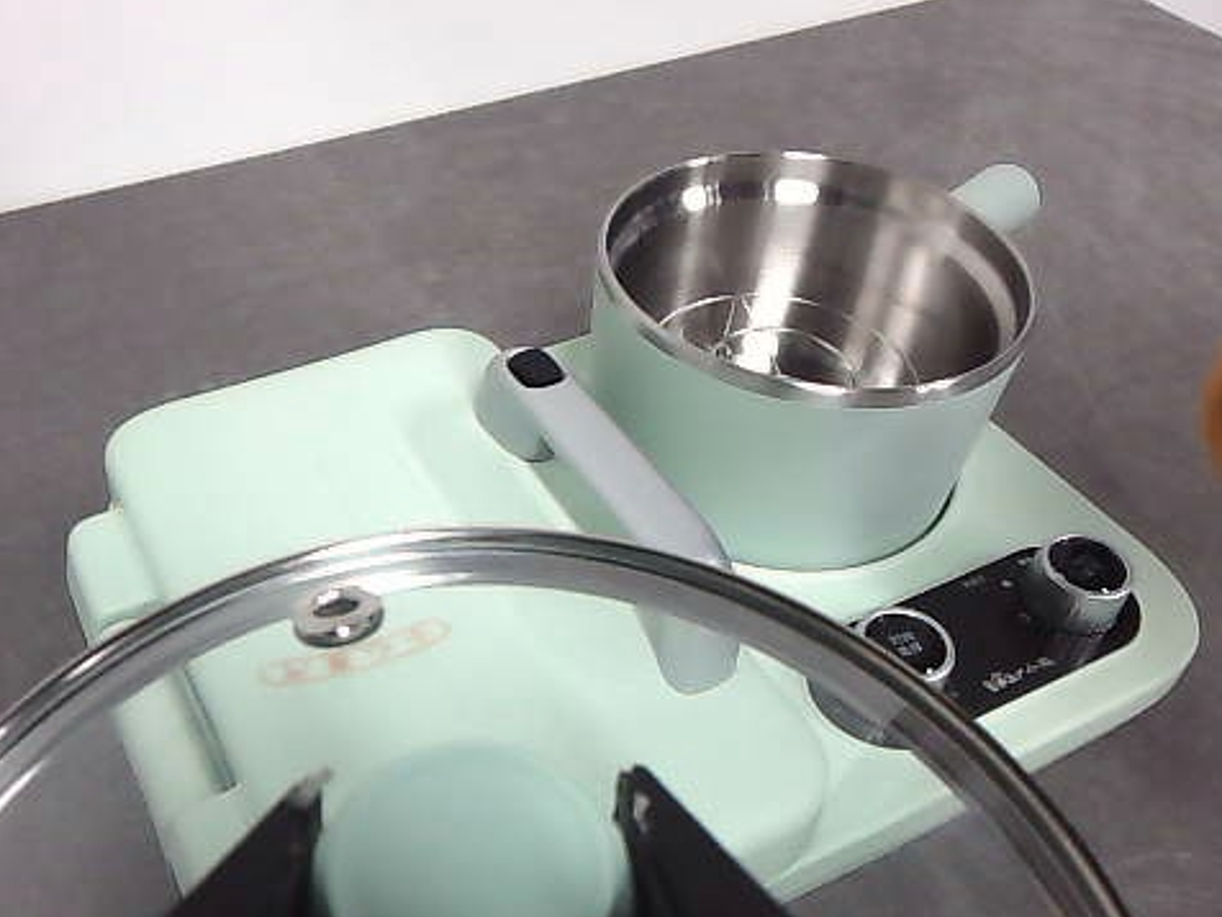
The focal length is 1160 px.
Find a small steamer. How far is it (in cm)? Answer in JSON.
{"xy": [799, 404], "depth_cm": 37.8}
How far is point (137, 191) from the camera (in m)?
0.71
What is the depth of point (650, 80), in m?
0.83
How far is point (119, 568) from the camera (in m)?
0.40
